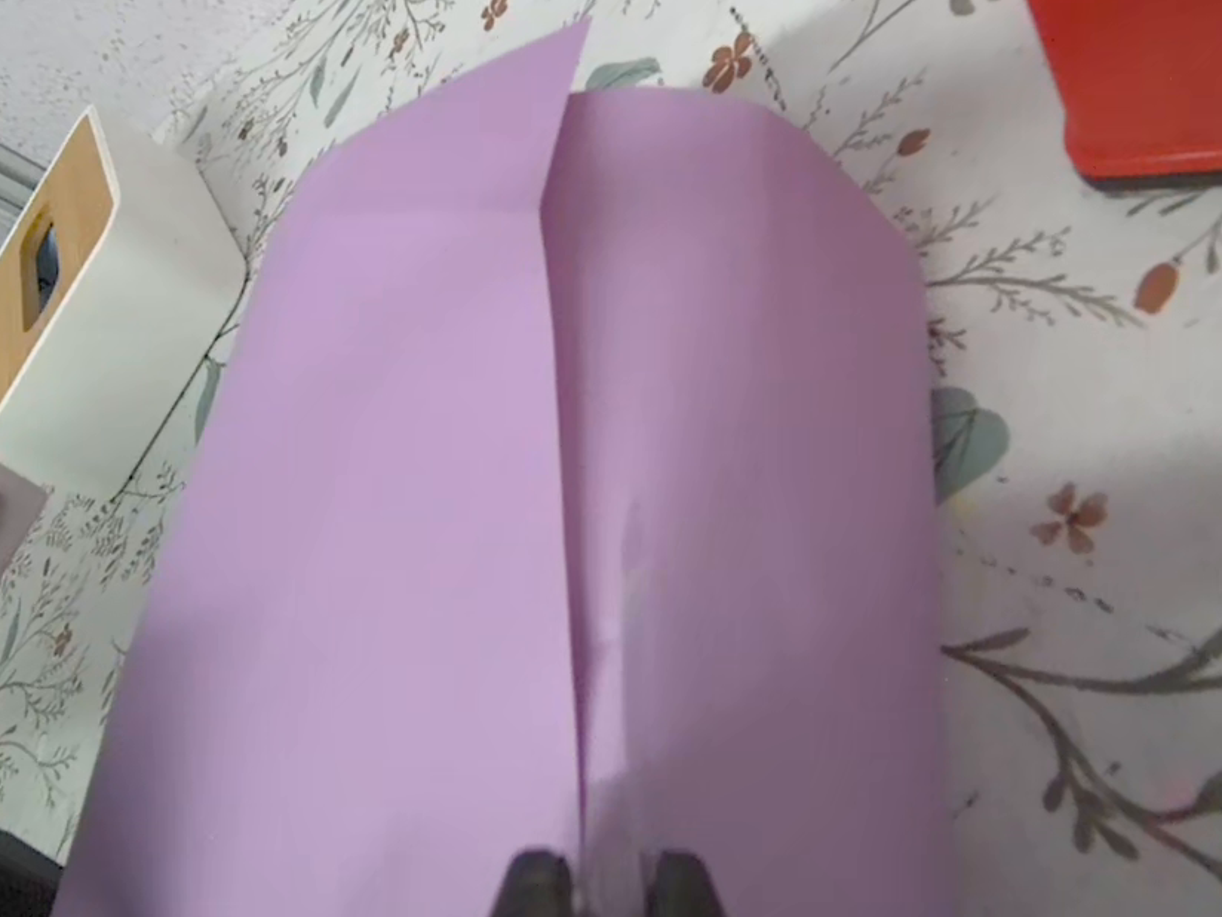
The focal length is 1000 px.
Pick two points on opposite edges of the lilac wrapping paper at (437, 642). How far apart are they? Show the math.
Physical size ≈ 13.5 cm
Opposite edges: (135, 642), (936, 642)
Apparent size = 936 - 135 = 801 px
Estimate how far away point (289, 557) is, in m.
0.152
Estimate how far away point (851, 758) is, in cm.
12.6
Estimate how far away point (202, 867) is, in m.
0.146
